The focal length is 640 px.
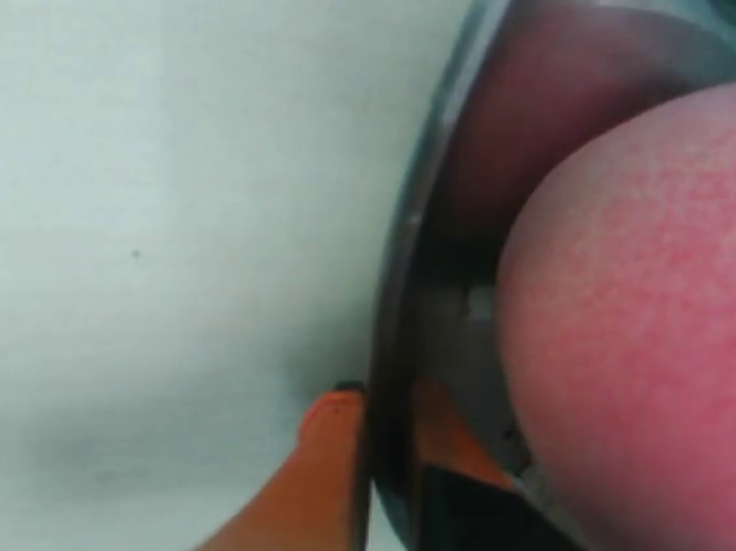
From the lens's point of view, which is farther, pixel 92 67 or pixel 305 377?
pixel 305 377

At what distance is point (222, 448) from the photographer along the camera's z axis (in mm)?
146

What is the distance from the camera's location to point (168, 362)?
0.13 metres

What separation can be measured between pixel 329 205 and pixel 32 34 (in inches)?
2.43

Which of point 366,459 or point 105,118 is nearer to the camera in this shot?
point 366,459

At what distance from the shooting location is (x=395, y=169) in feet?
0.47

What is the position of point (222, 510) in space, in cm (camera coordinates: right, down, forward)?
(-3.3, 5.3, 15.0)

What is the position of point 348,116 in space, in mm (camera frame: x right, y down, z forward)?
(-4, -34, 135)

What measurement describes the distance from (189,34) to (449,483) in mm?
88

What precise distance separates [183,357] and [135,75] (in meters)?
0.06

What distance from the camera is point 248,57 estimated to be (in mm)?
122

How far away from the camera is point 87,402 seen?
0.421ft

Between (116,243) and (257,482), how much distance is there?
0.213ft

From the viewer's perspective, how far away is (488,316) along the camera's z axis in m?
0.13

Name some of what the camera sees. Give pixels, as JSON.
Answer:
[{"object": "peach", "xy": [663, 340]}]

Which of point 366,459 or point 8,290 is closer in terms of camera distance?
point 366,459

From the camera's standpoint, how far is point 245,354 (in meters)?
0.14

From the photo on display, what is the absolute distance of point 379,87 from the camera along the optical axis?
137 mm
